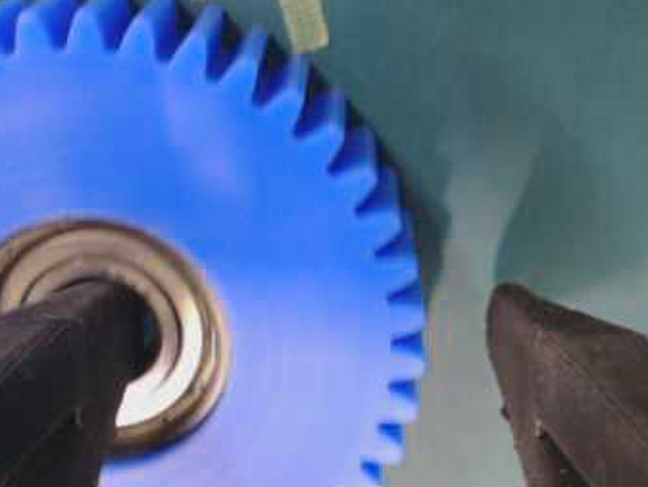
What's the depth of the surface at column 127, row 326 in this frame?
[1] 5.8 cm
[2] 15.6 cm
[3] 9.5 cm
2
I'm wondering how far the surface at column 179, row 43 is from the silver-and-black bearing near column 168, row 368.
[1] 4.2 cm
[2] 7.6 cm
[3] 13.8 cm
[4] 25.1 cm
1
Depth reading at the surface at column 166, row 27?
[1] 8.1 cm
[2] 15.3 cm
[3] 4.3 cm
2
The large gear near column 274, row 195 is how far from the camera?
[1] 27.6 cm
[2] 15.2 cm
2
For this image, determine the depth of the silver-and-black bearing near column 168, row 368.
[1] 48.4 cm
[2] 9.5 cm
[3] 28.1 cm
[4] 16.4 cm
4
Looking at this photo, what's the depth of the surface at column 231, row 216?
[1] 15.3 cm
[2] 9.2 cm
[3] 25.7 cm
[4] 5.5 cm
1
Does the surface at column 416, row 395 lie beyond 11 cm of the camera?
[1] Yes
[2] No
1
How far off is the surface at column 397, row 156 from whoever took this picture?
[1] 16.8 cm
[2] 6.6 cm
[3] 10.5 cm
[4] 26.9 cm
1
